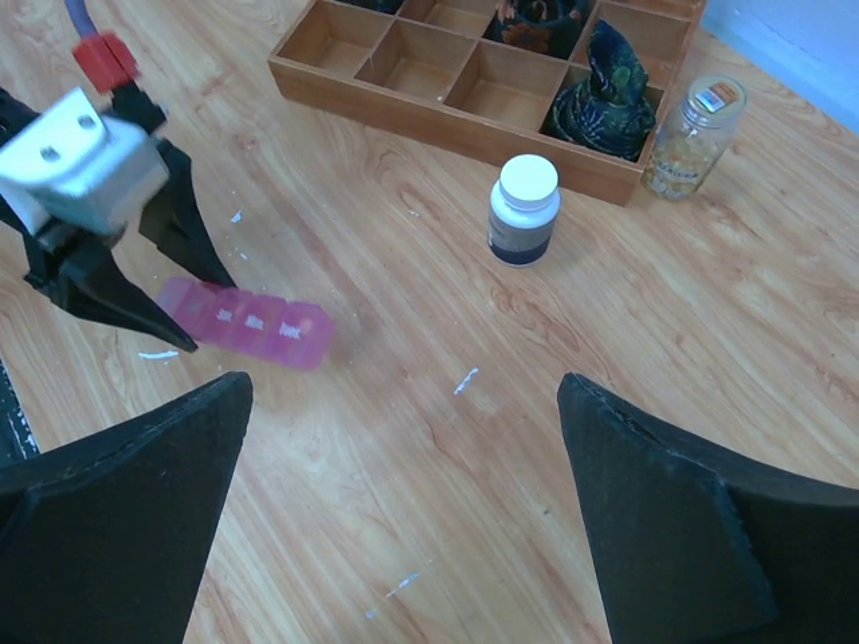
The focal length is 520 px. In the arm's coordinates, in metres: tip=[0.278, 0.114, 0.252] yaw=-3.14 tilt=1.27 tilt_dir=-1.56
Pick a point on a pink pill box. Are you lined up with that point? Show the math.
Pink pill box: at (266, 328)
Where the gripper would land if lowered straight down: (432, 480)
Offset right in the picture ≈ -0.099 m
Offset up in the picture ≈ 0.082 m
Picture right, in the arm's axes = (cos(yaw), sin(yaw)) = (cos(-3.14), sin(-3.14)) = (-1.000, -0.002)
Picture up, in the arm's axes = (-sin(yaw), cos(yaw)) = (0.002, -1.000)
Move = offset right × picture right + offset up × picture up = -0.099 × (-1.000, -0.002) + 0.082 × (0.002, -1.000) = (0.099, -0.082) m
Target = tip + move = (0.278, 0.114) + (0.099, -0.082) = (0.377, 0.032) m
Distance to move = √(0.099² + (-0.082)²) = 0.129 m
Lined up (within 0.02 m)? 0.129 ≥ 0.02, so no
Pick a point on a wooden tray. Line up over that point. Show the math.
Wooden tray: at (416, 74)
Where the gripper would land if lowered straight down: (432, 480)
Offset right in the picture ≈ -0.012 m
Offset up in the picture ≈ 0.382 m
Picture right, in the arm's axes = (cos(yaw), sin(yaw)) = (cos(-3.14), sin(-3.14)) = (-1.000, -0.002)
Picture up, in the arm's axes = (-sin(yaw), cos(yaw)) = (0.002, -1.000)
Move = offset right × picture right + offset up × picture up = -0.012 × (-1.000, -0.002) + 0.382 × (0.002, -1.000) = (0.013, -0.382) m
Target = tip + move = (0.278, 0.114) + (0.013, -0.382) = (0.291, -0.268) m
Distance to move = √(0.013² + (-0.382)²) = 0.382 m
Lined up already (within 0.02 m)? 0.382 ≥ 0.02, so no
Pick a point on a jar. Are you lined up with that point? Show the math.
Jar: at (695, 133)
Where the gripper would land if lowered straight down: (432, 480)
Offset right in the picture ≈ 0.197 m
Offset up in the picture ≈ 0.233 m
Picture right, in the arm's axes = (cos(yaw), sin(yaw)) = (cos(-3.14), sin(-3.14)) = (-1.000, -0.002)
Picture up, in the arm's axes = (-sin(yaw), cos(yaw)) = (0.002, -1.000)
Move = offset right × picture right + offset up × picture up = 0.197 × (-1.000, -0.002) + 0.233 × (0.002, -1.000) = (-0.197, -0.233) m
Target = tip + move = (0.278, 0.114) + (-0.197, -0.233) = (0.081, -0.119) m
Distance to move = √((-0.197)² + (-0.233)²) = 0.305 m
Lined up (within 0.02 m)? 0.305 ≥ 0.02, so no
